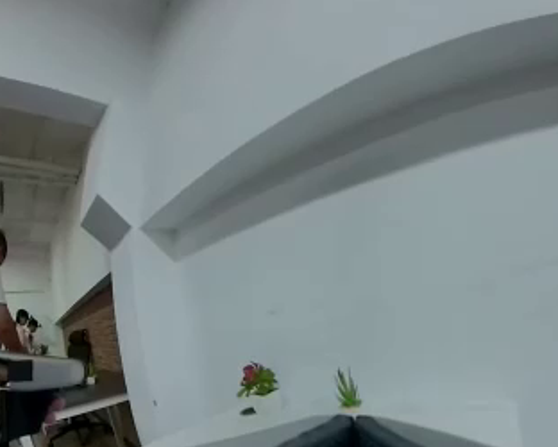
how far is point (465,413) from point (197,374) in real life
1) 52.6 centimetres
2) 105.8 centimetres
2
Which is closer: point (152,84), point (492,229)?
1) point (152,84)
2) point (492,229)
2
which one closer to camera, point (521,326) or point (183,63)?
1) point (183,63)
2) point (521,326)
2
Along the viewing direction, how far away is point (197,374)?
1) 59.1 centimetres
2) 32.5 centimetres
3) 107.4 centimetres
3
Is distance camera to point (195,240) smaller than 50 centimetres?
1) Yes
2) No
2
What's the camera's distance to point (465,413)?
1) 326.0 centimetres
2) 158.2 centimetres
3) 37.3 centimetres
4) 76.8 centimetres
3
